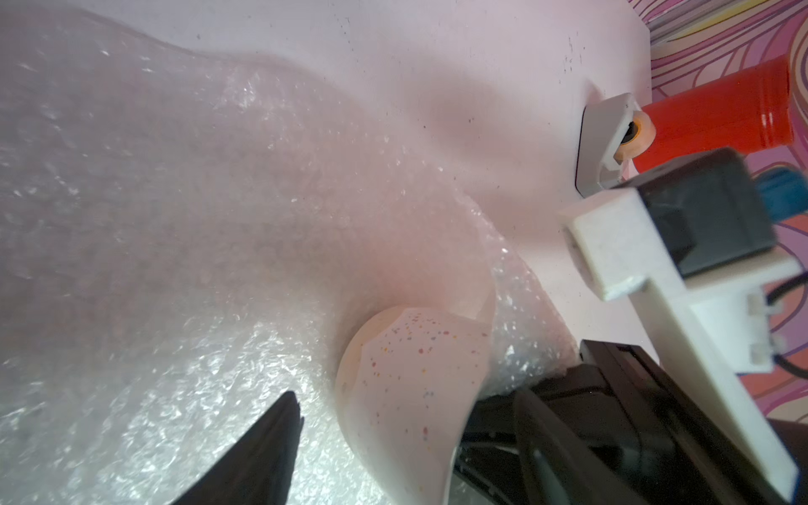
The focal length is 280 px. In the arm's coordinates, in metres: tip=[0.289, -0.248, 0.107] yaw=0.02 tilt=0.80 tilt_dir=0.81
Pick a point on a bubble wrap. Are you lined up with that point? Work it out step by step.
Bubble wrap: pixel (220, 216)
Going straight down, the gripper lands at: (317, 348)
Gap right in the image ≈ -0.051 m
Gap up in the image ≈ 0.069 m
Image right, in the arm's axes = (cos(yaw), sin(yaw)) = (cos(0.02), sin(0.02)) = (1.000, 0.020)
Image up, in the arm's axes = (-sin(yaw), cos(yaw)) = (-0.020, 1.000)
Move = gap right × image right + gap up × image up = -0.051 × (1.000, 0.020) + 0.069 × (-0.020, 1.000) = (-0.052, 0.068) m
Goal = tip + move = (0.289, -0.248) + (-0.052, 0.068) = (0.237, -0.180) m
Length of the move = √((-0.052)² + 0.068²) = 0.086 m
Lined up (within 0.02 m)? 0.086 ≥ 0.02, so no
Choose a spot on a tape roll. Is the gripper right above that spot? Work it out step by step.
Tape roll: pixel (641, 134)
Going straight down, the gripper lands at: (317, 348)
Gap right in the image ≈ 0.352 m
Gap up in the image ≈ 0.189 m
Image right, in the arm's axes = (cos(yaw), sin(yaw)) = (cos(0.02), sin(0.02)) = (1.000, 0.020)
Image up, in the arm's axes = (-sin(yaw), cos(yaw)) = (-0.020, 1.000)
Move = gap right × image right + gap up × image up = 0.352 × (1.000, 0.020) + 0.189 × (-0.020, 1.000) = (0.348, 0.196) m
Goal = tip + move = (0.289, -0.248) + (0.348, 0.196) = (0.637, -0.052) m
Length of the move = √(0.348² + 0.196²) = 0.399 m
Lined up (within 0.02 m)? 0.399 ≥ 0.02, so no
